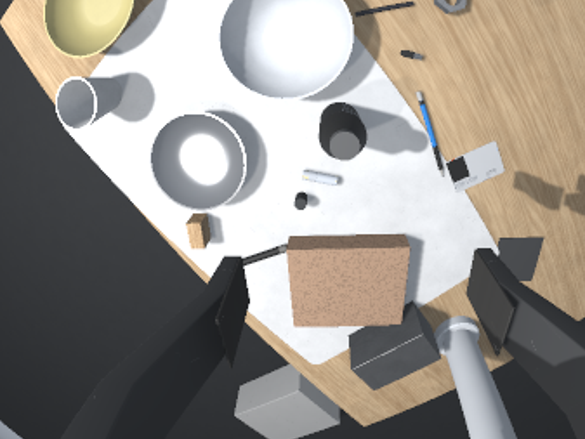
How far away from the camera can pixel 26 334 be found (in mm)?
1915

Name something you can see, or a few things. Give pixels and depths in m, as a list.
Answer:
- bowl (285, 35): 0.442 m
- bottle (342, 139): 0.355 m
- pen (429, 131): 0.476 m
- battery (320, 177): 0.514 m
- card (474, 167): 0.497 m

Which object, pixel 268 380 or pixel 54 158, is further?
pixel 268 380

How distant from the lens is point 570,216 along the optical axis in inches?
20.24

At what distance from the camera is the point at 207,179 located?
0.539 metres

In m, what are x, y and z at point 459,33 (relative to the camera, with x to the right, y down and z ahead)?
(0.219, -0.259, 0.421)

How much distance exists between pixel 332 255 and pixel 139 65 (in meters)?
0.401

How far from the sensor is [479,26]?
1.353 ft

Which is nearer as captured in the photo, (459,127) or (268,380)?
(459,127)

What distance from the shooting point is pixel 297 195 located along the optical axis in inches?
20.96

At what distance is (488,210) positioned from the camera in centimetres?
52.8

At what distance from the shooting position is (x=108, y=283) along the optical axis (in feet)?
5.401

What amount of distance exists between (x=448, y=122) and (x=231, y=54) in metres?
0.309

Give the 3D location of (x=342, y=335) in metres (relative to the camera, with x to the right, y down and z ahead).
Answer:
(0.092, 0.217, 0.656)

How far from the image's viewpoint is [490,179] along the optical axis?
0.506m

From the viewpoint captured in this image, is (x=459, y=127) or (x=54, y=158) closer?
(x=459, y=127)

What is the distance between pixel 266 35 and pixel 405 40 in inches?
7.21

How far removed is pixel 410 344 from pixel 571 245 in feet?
1.191
